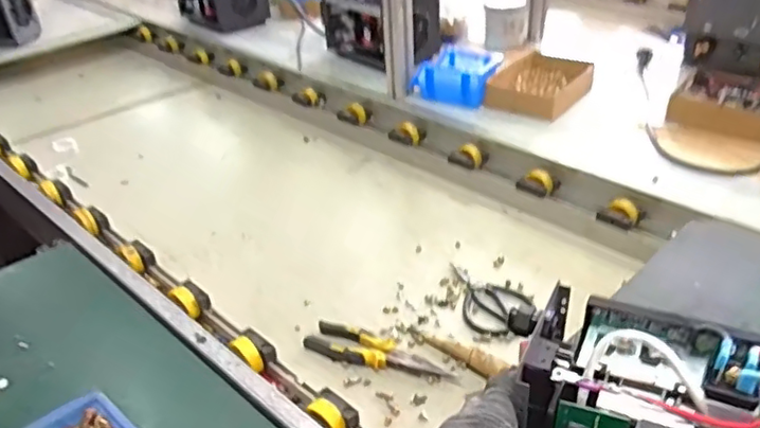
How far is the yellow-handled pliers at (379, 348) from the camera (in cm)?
78.6
